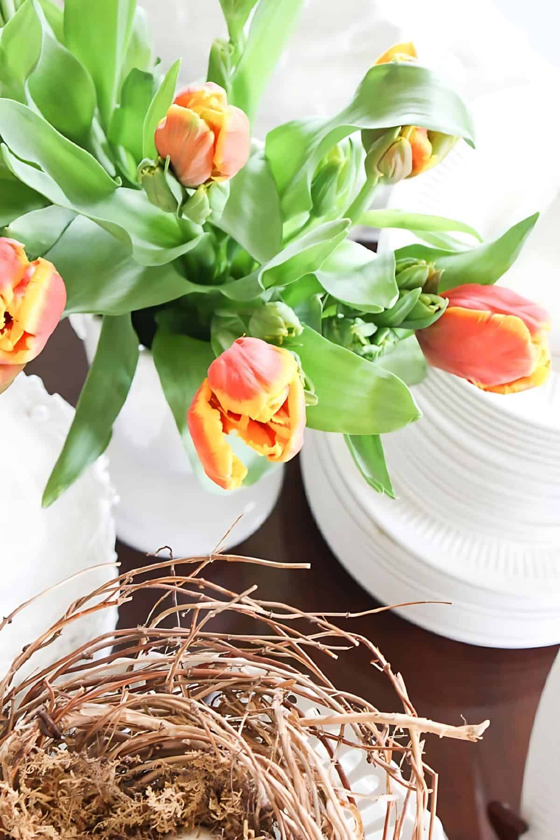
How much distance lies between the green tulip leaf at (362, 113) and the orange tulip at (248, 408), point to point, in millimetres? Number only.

144

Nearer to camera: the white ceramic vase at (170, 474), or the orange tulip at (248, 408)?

orange tulip

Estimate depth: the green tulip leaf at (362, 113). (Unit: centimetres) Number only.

49

